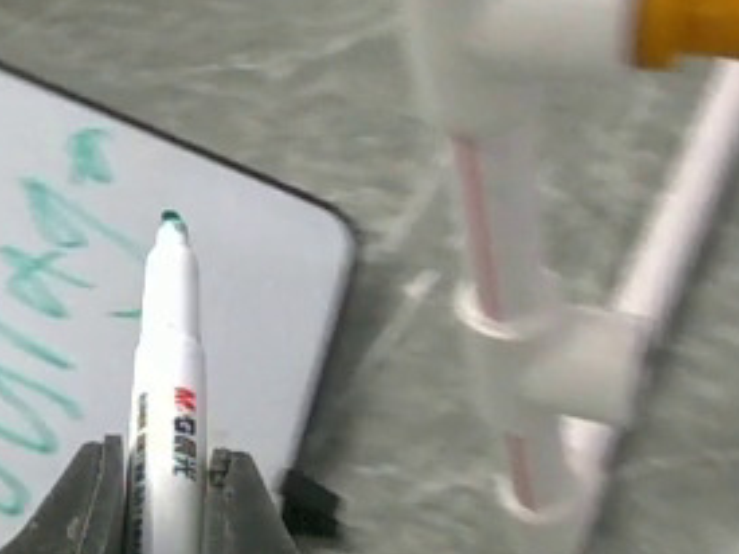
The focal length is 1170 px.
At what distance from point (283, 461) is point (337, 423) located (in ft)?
0.189

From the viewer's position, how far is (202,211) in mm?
591

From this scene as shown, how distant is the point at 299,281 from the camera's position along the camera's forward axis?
0.592 meters

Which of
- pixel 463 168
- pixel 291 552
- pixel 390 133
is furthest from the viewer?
pixel 390 133

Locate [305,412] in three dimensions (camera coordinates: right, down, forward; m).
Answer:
(-0.032, 0.065, 0.553)

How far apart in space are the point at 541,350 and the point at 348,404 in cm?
22.0

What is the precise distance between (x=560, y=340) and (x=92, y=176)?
28.4 centimetres

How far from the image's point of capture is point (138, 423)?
5.74 inches

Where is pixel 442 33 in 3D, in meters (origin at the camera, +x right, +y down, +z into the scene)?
(0.016, -0.059, 0.291)

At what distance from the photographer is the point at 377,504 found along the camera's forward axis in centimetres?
55.1

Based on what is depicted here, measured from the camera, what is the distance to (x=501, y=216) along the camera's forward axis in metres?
0.344

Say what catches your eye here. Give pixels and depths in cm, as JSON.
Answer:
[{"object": "marker", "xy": [165, 359], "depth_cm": 15.6}]

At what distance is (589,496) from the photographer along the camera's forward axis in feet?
1.662

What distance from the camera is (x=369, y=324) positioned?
0.625m

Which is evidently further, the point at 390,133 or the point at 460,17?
the point at 390,133

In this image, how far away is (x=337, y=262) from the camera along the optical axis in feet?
1.997

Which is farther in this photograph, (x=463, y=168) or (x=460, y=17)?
(x=463, y=168)

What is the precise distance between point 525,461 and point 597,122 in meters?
0.302
